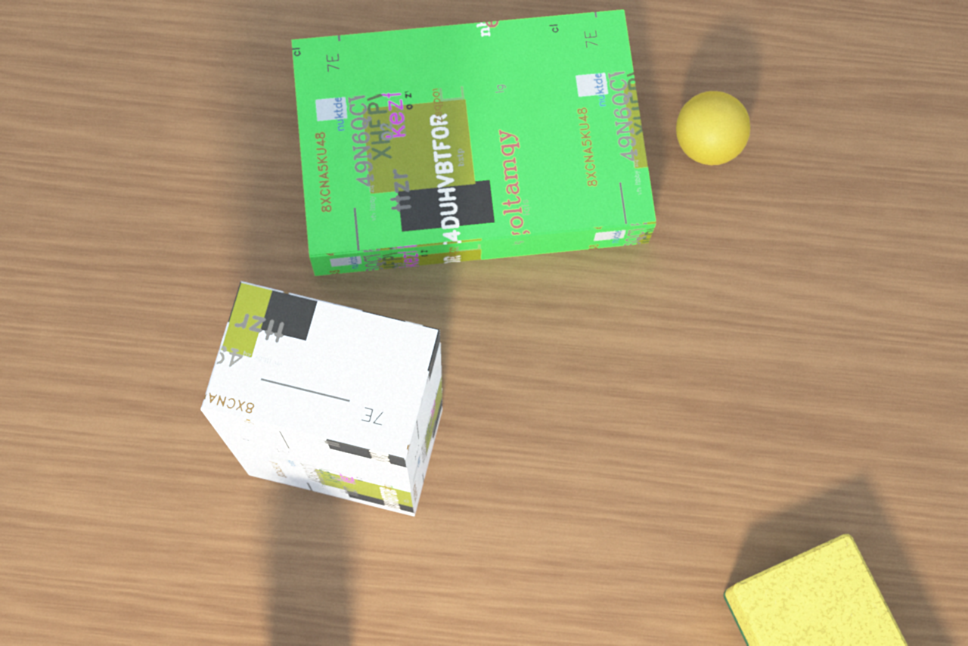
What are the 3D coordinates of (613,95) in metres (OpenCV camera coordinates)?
(0.075, -0.131, 0.856)

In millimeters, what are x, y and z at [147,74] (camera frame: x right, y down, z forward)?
(-202, -149, 891)

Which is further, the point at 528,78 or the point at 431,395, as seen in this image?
the point at 528,78

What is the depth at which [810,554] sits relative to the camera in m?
0.784

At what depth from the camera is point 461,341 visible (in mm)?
849

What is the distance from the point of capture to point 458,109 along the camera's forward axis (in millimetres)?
851

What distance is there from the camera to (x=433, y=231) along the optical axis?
83.0 centimetres

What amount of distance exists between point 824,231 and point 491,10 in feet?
0.791

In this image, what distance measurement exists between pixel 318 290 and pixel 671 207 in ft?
0.698

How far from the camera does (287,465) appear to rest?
759 mm

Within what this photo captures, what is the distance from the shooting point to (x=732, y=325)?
854 mm

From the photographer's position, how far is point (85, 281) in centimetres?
85.4

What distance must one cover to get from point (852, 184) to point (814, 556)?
0.757 feet

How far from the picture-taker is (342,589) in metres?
0.808

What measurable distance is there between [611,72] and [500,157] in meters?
0.084

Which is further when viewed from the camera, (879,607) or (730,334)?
(730,334)

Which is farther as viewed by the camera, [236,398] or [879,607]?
[879,607]
